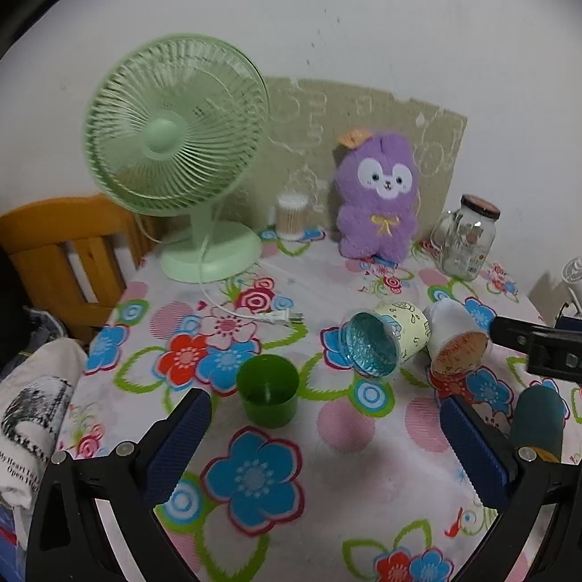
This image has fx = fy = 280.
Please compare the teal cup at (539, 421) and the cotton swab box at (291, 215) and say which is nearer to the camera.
the teal cup
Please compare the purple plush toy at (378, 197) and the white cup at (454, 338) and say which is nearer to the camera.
the white cup
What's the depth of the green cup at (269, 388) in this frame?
roughly 24.9 centimeters
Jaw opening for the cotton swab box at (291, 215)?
roughly 5.4 centimeters
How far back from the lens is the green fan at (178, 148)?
roughly 20.7 centimeters
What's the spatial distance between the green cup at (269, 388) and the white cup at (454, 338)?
roughly 18.8 centimeters
